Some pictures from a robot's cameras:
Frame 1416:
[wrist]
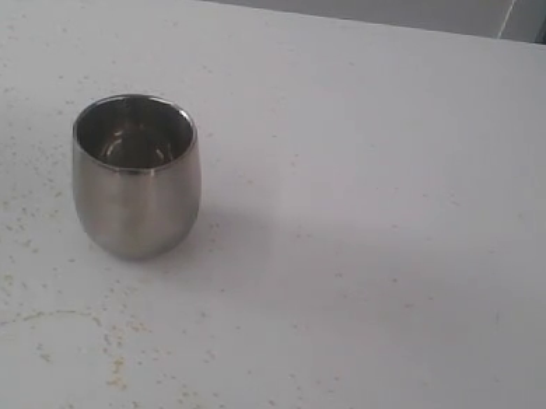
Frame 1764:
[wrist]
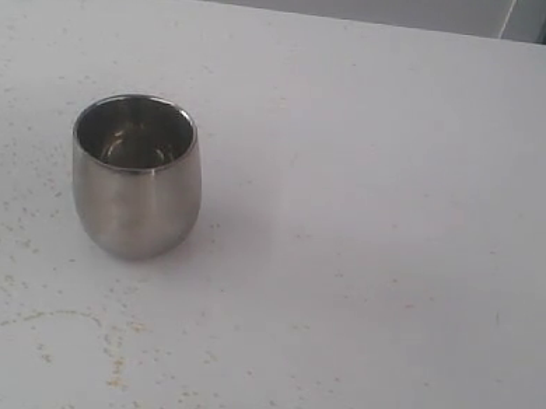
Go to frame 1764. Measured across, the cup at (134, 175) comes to 7.0 centimetres.
